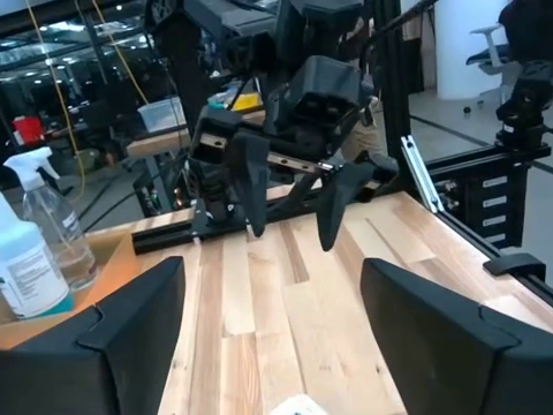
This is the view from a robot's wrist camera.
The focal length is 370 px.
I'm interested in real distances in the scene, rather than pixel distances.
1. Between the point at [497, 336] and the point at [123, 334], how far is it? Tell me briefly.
Around 63mm.
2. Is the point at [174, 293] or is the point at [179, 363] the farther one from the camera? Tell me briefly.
The more distant is the point at [179, 363].
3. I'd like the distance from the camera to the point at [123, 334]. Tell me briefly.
Roughly 61mm from the viewpoint.
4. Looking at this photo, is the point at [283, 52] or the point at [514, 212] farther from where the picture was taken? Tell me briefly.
The point at [514, 212], by depth.
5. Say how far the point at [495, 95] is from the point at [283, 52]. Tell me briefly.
~4716mm
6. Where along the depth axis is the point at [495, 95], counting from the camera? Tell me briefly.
About 4273mm.
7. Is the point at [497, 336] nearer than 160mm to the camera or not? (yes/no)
yes
